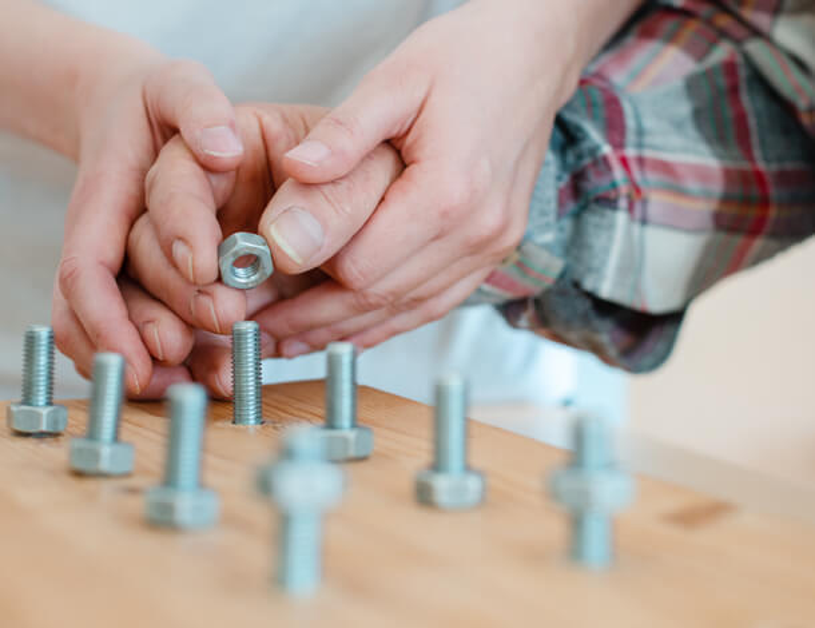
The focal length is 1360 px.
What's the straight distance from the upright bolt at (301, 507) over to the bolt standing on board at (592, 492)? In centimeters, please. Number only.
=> 6.8
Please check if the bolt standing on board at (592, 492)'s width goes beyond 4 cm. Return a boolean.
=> False
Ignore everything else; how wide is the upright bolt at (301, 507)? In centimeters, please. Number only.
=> 1.7
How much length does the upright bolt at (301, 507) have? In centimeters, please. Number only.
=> 3.8
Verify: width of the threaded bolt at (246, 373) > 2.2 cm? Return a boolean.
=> False
